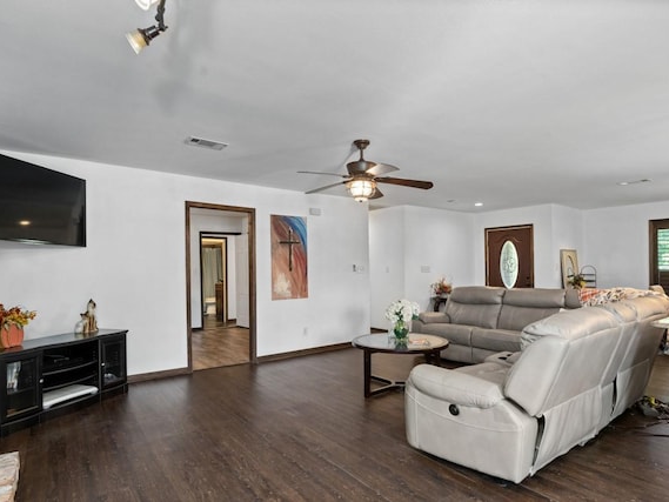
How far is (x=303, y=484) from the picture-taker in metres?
2.49

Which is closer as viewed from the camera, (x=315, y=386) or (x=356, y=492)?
(x=356, y=492)

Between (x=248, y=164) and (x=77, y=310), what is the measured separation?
7.93 ft

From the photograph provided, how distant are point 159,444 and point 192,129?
8.20 ft

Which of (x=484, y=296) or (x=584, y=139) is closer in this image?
(x=584, y=139)

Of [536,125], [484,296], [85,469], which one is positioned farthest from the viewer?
[484,296]

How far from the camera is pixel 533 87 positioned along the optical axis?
2703mm

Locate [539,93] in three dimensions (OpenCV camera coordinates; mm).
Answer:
(1380, -1063, 2795)

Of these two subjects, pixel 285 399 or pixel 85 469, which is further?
pixel 285 399

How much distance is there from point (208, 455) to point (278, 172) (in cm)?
321

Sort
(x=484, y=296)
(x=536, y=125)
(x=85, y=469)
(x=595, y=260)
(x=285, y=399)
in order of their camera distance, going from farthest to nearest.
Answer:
1. (x=595, y=260)
2. (x=484, y=296)
3. (x=285, y=399)
4. (x=536, y=125)
5. (x=85, y=469)

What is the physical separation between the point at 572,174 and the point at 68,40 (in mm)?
5460

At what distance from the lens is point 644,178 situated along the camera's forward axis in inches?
219

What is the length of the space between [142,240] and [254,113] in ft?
8.52

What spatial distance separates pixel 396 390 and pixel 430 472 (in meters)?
1.72

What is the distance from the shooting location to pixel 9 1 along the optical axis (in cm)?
179

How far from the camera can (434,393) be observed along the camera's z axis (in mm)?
2677

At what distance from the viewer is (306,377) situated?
4.89m

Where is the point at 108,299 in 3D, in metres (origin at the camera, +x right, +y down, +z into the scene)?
(-2.53, 0.54, 4.63)

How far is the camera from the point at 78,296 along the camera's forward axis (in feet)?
14.6

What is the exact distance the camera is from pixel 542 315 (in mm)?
5152

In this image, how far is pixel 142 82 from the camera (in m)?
2.59

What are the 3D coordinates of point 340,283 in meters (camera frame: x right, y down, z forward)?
(0.10, 0.54, 6.76)
